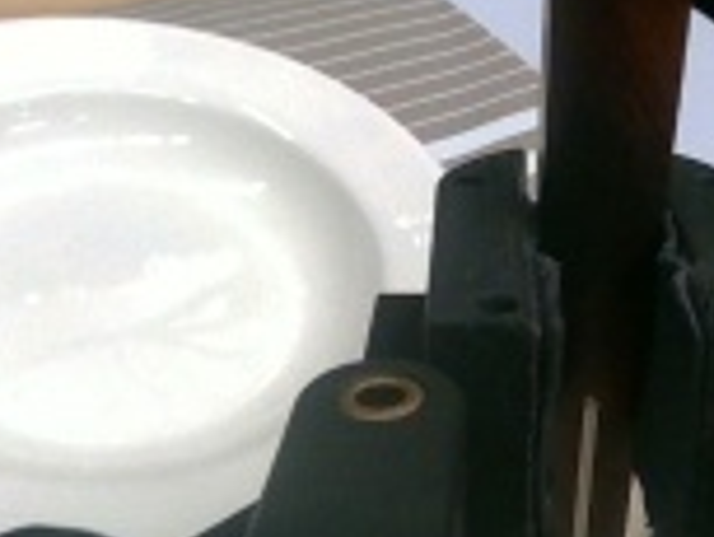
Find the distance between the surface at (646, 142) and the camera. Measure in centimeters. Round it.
It's 8 centimeters away.
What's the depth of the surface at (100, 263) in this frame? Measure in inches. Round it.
Looks like 13 inches.
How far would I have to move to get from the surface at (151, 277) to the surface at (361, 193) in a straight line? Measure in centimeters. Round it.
7 centimeters or so.
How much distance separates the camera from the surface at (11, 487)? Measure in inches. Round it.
Roughly 10 inches from the viewpoint.
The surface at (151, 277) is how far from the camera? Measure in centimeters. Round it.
The camera is 32 centimeters from the surface at (151, 277).
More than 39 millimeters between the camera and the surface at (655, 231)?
Yep
